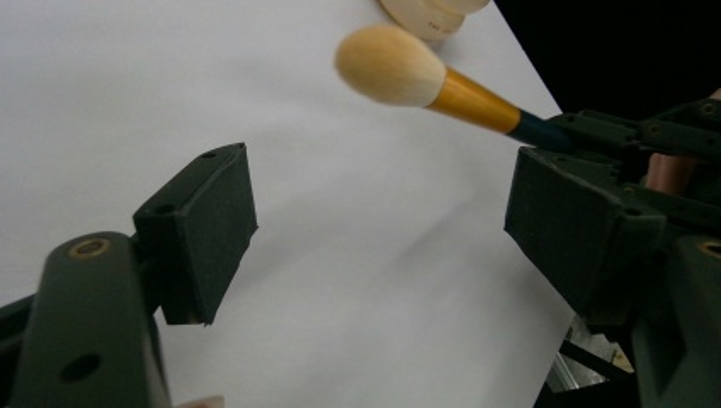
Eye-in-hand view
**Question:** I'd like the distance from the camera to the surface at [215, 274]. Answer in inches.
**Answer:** 3.3 inches

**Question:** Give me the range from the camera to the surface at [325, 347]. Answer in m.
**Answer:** 0.168 metres

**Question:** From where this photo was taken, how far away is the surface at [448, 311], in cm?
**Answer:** 22.4 centimetres

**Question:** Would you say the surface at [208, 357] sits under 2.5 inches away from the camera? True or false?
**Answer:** false

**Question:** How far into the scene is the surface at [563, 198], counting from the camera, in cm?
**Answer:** 8.6 centimetres

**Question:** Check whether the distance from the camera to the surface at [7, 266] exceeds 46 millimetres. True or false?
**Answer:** true

